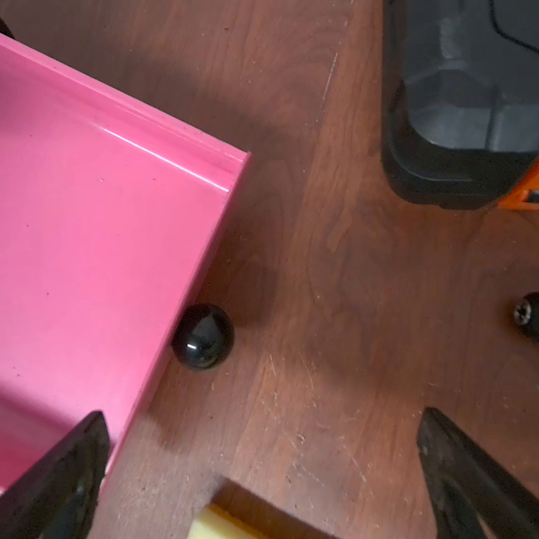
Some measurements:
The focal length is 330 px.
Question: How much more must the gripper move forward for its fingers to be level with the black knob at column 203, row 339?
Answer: 5.6 centimeters or so.

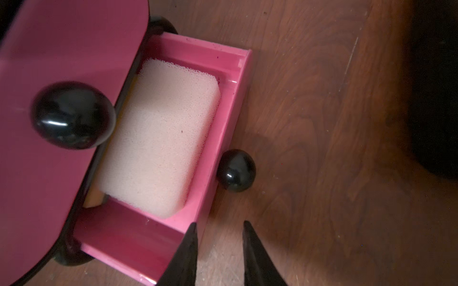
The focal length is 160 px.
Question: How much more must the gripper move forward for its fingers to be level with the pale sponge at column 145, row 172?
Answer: 3.8 centimeters or so.

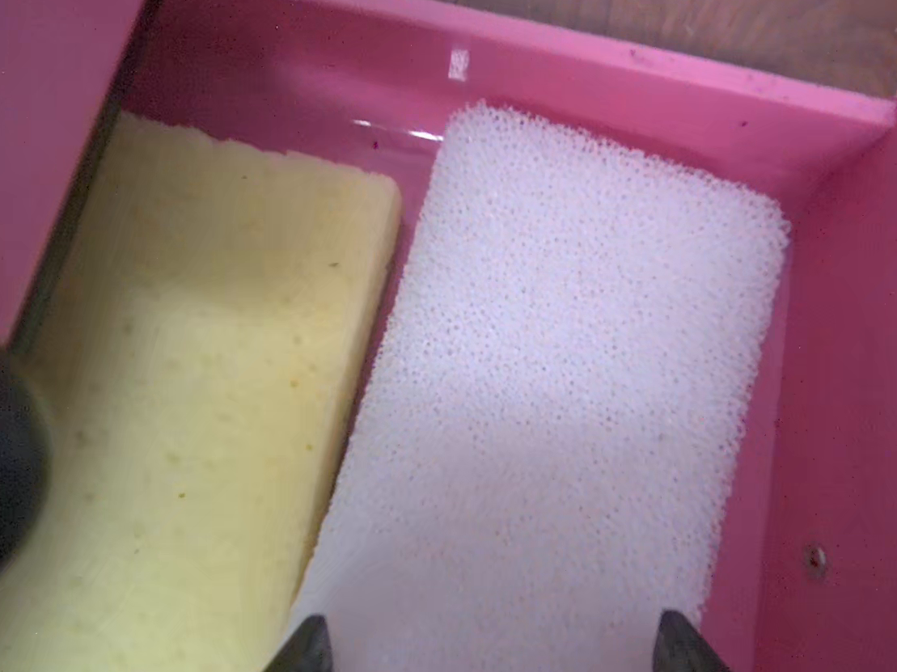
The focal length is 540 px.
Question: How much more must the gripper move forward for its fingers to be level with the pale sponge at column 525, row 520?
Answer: 2.2 centimeters or so.

